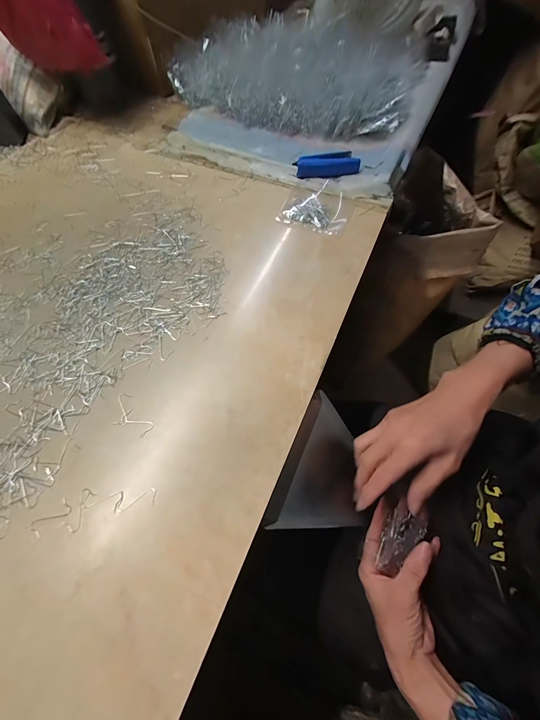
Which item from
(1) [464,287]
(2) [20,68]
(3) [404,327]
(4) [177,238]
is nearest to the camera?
(4) [177,238]

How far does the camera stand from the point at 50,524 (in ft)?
0.87

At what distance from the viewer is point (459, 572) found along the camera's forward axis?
319 millimetres

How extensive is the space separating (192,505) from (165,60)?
75.7 cm

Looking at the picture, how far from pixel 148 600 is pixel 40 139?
0.73m

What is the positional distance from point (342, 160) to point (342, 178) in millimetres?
28

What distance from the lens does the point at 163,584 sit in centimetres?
24.7

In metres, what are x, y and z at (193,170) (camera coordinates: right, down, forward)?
(-0.127, -0.313, 0.485)

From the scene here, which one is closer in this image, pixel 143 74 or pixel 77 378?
pixel 77 378

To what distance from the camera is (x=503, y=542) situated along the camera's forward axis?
0.30 metres

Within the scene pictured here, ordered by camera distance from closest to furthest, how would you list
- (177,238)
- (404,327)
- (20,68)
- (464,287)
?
(177,238) < (20,68) < (404,327) < (464,287)

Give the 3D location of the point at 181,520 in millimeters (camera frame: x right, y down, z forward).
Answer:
(-81, 146, 266)

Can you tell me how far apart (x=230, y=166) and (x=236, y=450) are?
0.46m

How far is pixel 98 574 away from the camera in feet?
0.82

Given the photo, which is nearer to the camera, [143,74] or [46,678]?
[46,678]

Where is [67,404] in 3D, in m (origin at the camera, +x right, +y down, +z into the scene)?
(-0.218, 0.048, 0.314)

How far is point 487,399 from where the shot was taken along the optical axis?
27.7 centimetres

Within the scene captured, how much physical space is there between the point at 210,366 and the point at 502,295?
1.11 meters

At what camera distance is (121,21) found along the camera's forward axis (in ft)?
1.60

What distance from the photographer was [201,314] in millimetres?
361

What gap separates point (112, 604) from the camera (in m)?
0.24

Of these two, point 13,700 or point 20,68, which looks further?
point 20,68

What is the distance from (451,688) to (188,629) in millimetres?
252
